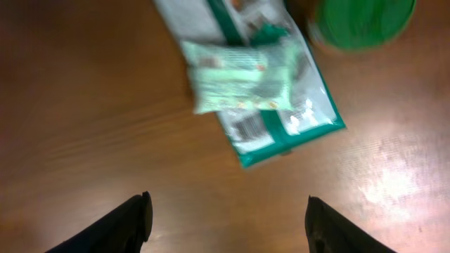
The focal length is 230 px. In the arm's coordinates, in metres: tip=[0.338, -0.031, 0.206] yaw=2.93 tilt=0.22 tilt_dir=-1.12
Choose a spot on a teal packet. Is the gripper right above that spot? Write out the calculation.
Teal packet: at (264, 133)
Where the gripper would land: (245, 113)
Offset right in the picture ≈ 0.025 m
Offset up in the picture ≈ -0.025 m
Picture right, in the arm's axes = (cos(yaw), sin(yaw)) = (cos(2.93), sin(2.93)) = (-0.978, 0.210)
Picture up, in the arm's axes = (-sin(yaw), cos(yaw)) = (-0.210, -0.978)
Move = offset right × picture right + offset up × picture up = 0.025 × (-0.978, 0.210) + (-0.025) × (-0.210, -0.978) = (-0.019, 0.030) m
Goal = tip + move = (0.338, -0.031) + (-0.019, 0.030) = (0.319, -0.001) m
Distance to move = √((-0.019)² + 0.030²) = 0.036 m
Lined up (within 0.02 m)? 0.036 ≥ 0.02, so no
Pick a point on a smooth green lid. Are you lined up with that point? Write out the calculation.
Smooth green lid: at (358, 23)
Where the gripper would land: (245, 113)
Offset right in the picture ≈ 0.095 m
Offset up in the picture ≈ 0.092 m
Picture right, in the arm's axes = (cos(yaw), sin(yaw)) = (cos(2.93), sin(2.93)) = (-0.978, 0.210)
Picture up, in the arm's axes = (-sin(yaw), cos(yaw)) = (-0.210, -0.978)
Move = offset right × picture right + offset up × picture up = 0.095 × (-0.978, 0.210) + 0.092 × (-0.210, -0.978) = (-0.112, -0.070) m
Goal = tip + move = (0.338, -0.031) + (-0.112, -0.070) = (0.226, -0.101) m
Distance to move = √((-0.112)² + (-0.070)²) = 0.132 m
Lined up (within 0.02 m)? 0.132 ≥ 0.02, so no
